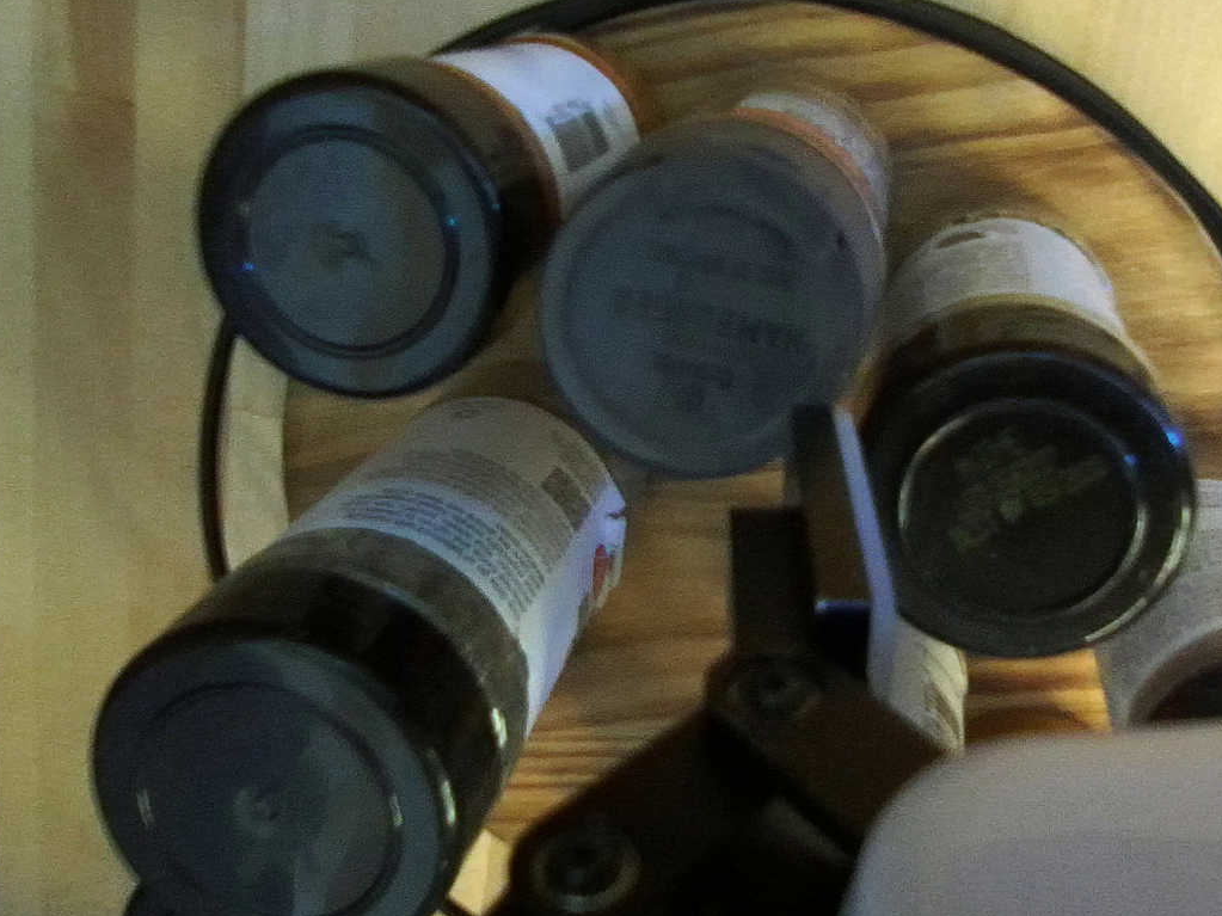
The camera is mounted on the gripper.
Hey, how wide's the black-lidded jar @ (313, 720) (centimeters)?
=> Roughly 5.0 centimeters.
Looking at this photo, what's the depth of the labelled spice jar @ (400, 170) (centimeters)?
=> Roughly 16.0 centimeters.
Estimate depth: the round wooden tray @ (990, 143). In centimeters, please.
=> Roughly 25.1 centimeters.
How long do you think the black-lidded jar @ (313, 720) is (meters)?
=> Roughly 0.106 meters.
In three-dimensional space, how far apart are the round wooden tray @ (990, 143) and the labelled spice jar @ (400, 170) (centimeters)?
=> Roughly 13.4 centimeters.
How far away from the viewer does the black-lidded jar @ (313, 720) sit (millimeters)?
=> Roughly 166 millimeters.
